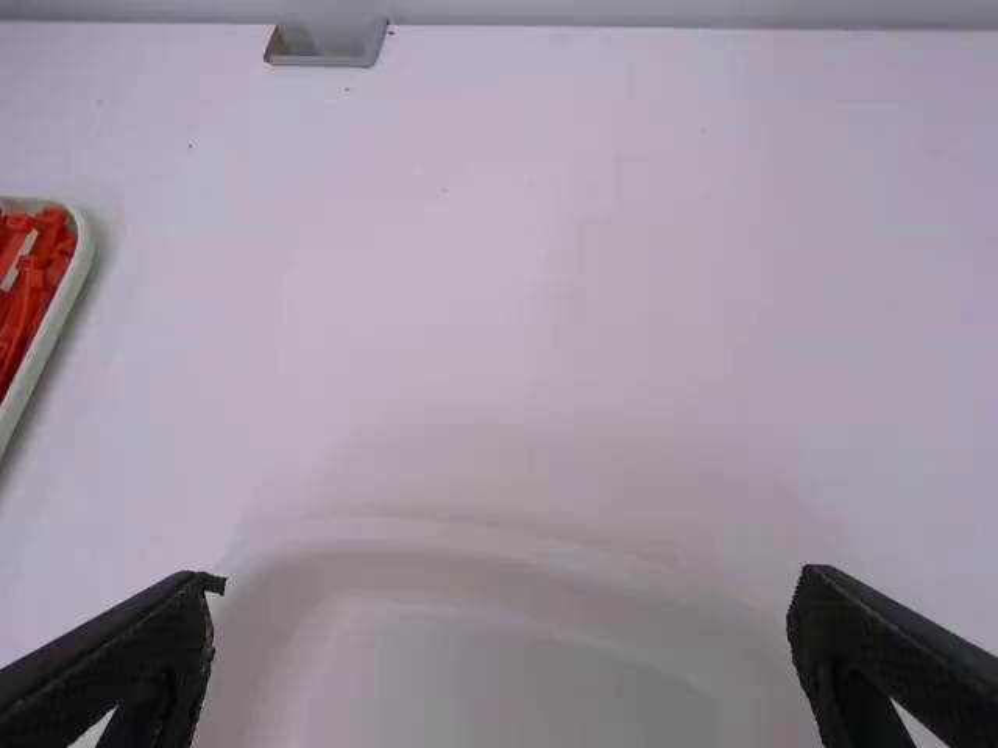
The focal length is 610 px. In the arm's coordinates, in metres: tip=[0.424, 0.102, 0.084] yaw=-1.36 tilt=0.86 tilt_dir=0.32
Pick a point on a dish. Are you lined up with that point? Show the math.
Dish: pixel (515, 639)
Going straight down, the gripper lands at: (550, 624)
Gap right in the image ≈ -0.011 m
Gap up in the image ≈ -0.005 m
Image right, in the arm's axes = (cos(yaw), sin(yaw)) = (cos(-1.36), sin(-1.36)) = (0.209, -0.978)
Image up, in the arm's axes = (-sin(yaw), cos(yaw)) = (0.978, 0.209)
Move = gap right · image right + gap up · image up = -0.011 · (0.209, -0.978) + (-0.005) · (0.978, 0.209) = (-0.007, 0.010) m
Target = tip + move = (0.424, 0.102) + (-0.007, 0.010) = (0.417, 0.112) m
Length of the move = √((-0.007)² + 0.010²) = 0.012 m
Lined up (within 0.02 m)? 0.012 < 0.02, so yes
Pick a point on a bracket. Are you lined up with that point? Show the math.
Bracket: pixel (325, 41)
Going straight down, the gripper lands at: (550, 624)
Gap right in the image ≈ -0.115 m
Gap up in the image ≈ 0.305 m
Image right, in the arm's axes = (cos(yaw), sin(yaw)) = (cos(-1.36), sin(-1.36)) = (0.209, -0.978)
Image up, in the arm's axes = (-sin(yaw), cos(yaw)) = (0.978, 0.209)
Move = gap right · image right + gap up · image up = -0.115 · (0.209, -0.978) + 0.305 · (0.978, 0.209) = (0.274, 0.176) m
Target = tip + move = (0.424, 0.102) + (0.274, 0.176) = (0.698, 0.278) m
Length of the move = √(0.274² + 0.176²) = 0.326 m
Lined up (within 0.02 m)? 0.326 ≥ 0.02, so no
